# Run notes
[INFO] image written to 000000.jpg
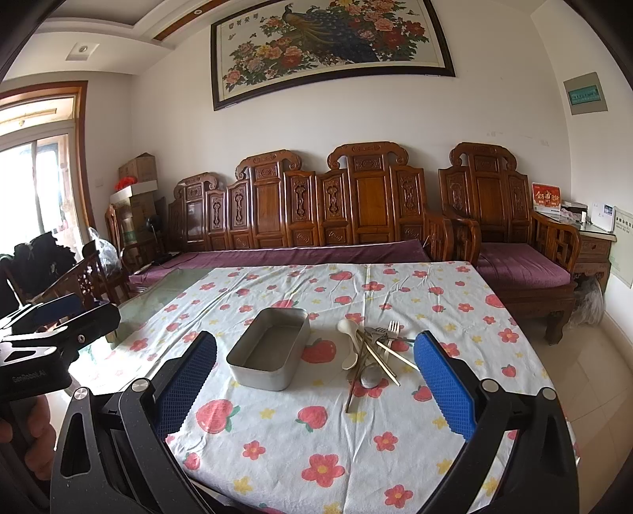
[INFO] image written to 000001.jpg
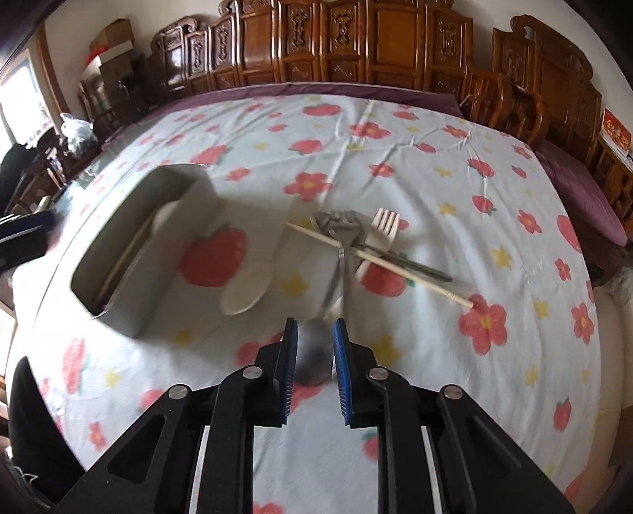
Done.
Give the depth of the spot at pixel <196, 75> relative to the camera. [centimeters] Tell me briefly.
105 cm from the camera.

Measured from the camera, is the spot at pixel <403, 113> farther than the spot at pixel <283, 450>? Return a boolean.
true

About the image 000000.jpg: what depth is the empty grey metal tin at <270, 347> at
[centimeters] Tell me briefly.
Approximately 52 cm.

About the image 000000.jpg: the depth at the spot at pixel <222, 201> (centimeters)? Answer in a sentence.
It's 176 cm away.

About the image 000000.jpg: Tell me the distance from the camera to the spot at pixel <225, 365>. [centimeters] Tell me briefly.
48 cm, roughly.

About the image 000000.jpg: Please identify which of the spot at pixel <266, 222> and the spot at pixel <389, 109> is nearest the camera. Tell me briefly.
The spot at pixel <389, 109>, by the look of it.

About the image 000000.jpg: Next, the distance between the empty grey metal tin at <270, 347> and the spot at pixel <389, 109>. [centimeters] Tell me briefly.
Close to 155 cm.

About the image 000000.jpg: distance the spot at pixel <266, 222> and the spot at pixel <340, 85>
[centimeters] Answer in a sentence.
They're about 111 cm apart.

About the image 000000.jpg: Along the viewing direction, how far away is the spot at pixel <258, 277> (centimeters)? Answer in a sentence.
I'd estimate 91 cm.

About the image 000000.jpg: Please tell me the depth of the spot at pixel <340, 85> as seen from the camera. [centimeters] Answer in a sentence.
It's roughly 131 cm from the lens.

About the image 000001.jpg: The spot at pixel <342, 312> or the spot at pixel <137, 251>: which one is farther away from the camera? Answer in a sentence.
My answer is the spot at pixel <137, 251>.

